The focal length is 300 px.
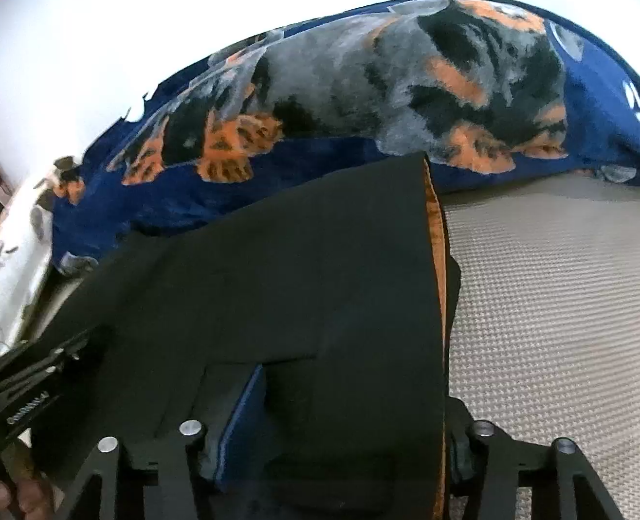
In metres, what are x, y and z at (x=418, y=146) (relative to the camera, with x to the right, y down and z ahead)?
(0.059, -0.071, 0.169)

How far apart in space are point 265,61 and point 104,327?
8.80 inches

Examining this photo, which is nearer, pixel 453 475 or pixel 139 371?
pixel 453 475

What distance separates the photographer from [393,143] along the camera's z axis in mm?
171

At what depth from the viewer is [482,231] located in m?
0.166

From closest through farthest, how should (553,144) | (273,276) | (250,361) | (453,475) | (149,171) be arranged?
(453,475) < (250,361) < (273,276) < (553,144) < (149,171)

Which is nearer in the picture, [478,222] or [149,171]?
[478,222]

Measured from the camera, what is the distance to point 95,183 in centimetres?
27.9

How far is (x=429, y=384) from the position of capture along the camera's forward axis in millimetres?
76

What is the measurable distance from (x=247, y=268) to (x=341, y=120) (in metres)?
0.106

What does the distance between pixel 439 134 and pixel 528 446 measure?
167 millimetres

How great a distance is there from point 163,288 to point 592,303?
0.241 metres

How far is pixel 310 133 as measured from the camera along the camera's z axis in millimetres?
180

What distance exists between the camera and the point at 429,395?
0.244 feet

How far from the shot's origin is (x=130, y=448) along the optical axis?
59 millimetres

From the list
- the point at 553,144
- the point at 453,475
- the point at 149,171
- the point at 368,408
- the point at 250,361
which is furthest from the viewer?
the point at 149,171

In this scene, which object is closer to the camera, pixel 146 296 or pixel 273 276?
pixel 273 276

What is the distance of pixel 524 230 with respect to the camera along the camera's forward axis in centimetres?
15.6

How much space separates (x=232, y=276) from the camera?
14.2cm

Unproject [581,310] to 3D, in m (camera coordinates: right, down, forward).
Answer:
(0.130, 0.021, 0.105)

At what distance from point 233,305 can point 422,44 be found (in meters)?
0.179

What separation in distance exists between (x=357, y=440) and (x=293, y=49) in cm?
23.7

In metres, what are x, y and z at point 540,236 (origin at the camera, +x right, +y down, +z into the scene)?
(0.134, -0.018, 0.148)
